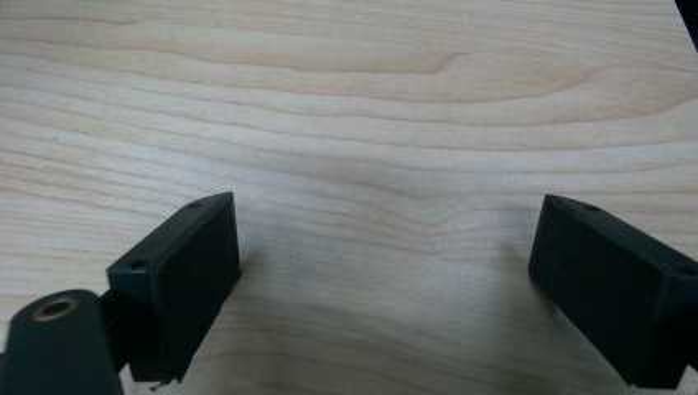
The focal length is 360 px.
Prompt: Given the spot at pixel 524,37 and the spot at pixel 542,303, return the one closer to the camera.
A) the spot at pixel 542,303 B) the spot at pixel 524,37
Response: A)

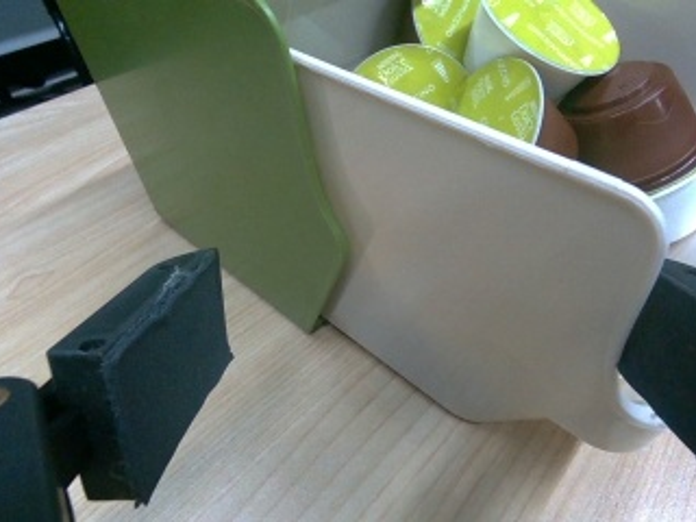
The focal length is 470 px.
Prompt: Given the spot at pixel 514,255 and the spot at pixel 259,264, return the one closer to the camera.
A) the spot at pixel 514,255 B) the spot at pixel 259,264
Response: A)

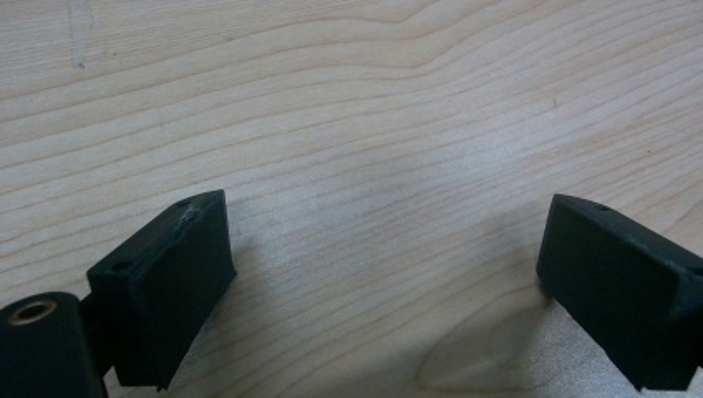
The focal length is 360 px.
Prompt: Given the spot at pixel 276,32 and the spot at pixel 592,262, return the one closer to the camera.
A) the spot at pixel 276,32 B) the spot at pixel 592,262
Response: B)

